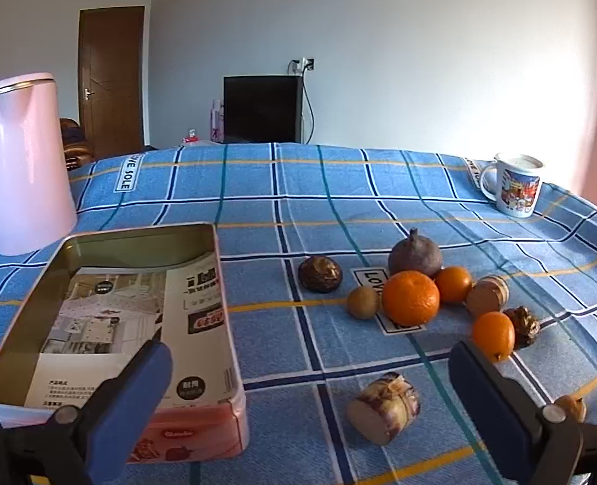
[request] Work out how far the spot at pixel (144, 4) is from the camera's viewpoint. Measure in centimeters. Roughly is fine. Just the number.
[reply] 320
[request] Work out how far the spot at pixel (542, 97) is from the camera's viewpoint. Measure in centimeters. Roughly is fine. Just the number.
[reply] 91
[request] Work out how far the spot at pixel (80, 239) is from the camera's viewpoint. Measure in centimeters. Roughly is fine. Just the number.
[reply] 27
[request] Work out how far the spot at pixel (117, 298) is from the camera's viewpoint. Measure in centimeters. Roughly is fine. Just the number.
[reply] 26
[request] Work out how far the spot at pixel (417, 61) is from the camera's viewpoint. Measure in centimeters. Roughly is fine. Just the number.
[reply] 126
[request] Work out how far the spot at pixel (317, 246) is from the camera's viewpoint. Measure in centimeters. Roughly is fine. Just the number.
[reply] 36
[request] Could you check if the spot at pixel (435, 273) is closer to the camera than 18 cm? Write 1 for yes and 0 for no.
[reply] 0
